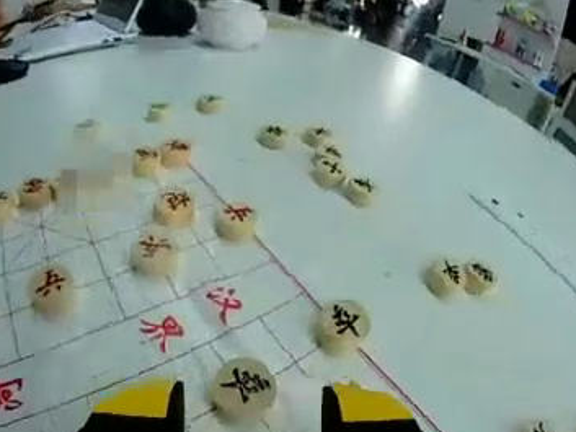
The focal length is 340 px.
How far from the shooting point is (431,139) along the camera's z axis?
40.6cm

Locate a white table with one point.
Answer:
[571, 320]

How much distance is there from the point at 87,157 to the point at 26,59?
428mm

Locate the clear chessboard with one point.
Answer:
[82,370]

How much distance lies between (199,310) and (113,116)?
248 mm

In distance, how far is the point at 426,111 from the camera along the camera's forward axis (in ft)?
1.627

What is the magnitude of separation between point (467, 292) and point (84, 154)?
12.33 inches

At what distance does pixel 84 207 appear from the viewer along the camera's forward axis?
0.202 m

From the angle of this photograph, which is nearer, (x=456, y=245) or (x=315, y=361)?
(x=315, y=361)

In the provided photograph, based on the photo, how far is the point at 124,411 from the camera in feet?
0.242

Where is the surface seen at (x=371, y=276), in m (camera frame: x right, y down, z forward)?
(0.051, 0.036, 0.205)

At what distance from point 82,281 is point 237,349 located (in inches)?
3.60

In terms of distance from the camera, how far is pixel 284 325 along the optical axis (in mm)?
167

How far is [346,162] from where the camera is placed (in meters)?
0.309

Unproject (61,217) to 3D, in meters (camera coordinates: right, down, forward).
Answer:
(-0.147, 0.000, 0.190)

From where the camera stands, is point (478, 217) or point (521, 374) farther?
point (478, 217)

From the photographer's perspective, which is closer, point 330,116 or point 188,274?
point 188,274

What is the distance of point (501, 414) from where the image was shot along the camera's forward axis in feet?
0.456

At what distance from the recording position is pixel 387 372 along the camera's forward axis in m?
0.155
